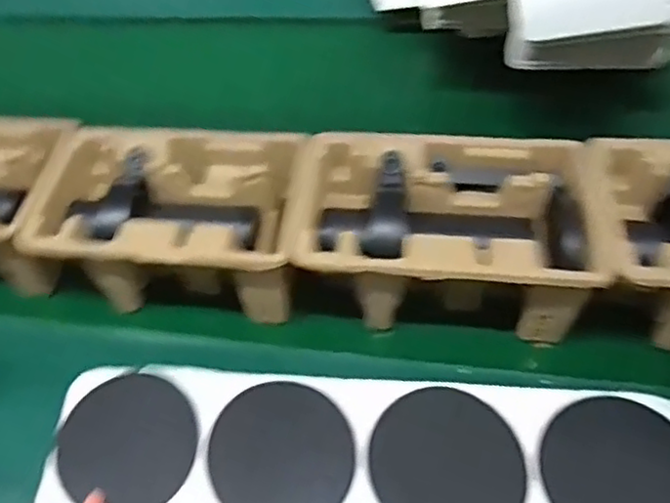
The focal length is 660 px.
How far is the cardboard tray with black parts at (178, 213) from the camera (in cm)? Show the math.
Edges: (15, 237), (289, 237)
True size ≈ 25.2 cm
Size in pixels = 289 - 15 = 274 px
Depth = focal length · true size / size in pixels = 660 · 25.2 / 274 = 60.7 cm
